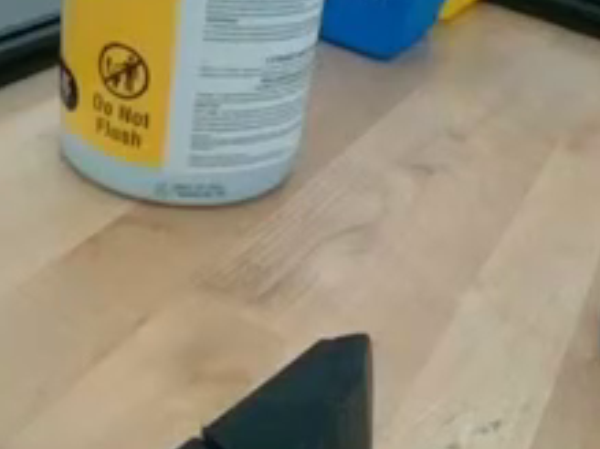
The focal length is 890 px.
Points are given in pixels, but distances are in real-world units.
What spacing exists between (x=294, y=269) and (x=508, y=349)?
0.306ft

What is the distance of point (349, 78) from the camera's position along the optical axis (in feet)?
1.808

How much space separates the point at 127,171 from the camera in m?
0.391

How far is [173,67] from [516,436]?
193 millimetres

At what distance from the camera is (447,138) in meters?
0.500

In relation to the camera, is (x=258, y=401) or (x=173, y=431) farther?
(x=173, y=431)

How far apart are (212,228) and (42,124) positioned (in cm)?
11.4

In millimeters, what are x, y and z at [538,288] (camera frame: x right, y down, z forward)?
(106, 29, 384)

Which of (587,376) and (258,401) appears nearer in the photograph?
(258,401)

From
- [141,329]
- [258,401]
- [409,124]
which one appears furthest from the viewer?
[409,124]

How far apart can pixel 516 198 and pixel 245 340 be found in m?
0.187

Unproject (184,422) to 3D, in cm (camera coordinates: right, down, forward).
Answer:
(-3.5, 6.3, 29.0)

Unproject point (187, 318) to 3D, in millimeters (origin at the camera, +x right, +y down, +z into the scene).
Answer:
(-40, 35, 338)

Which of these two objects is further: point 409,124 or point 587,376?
point 409,124

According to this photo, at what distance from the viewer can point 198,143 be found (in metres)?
0.381

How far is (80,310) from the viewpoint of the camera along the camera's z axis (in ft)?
1.090

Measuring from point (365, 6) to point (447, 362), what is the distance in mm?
303

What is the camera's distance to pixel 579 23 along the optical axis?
71.0 cm

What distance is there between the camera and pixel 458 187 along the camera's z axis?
45.3cm

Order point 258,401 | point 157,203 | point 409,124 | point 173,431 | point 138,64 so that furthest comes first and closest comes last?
point 409,124 > point 157,203 > point 138,64 > point 173,431 > point 258,401

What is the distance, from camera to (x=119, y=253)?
1.200 ft

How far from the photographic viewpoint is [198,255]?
1.218ft

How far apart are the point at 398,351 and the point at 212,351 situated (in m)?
0.069
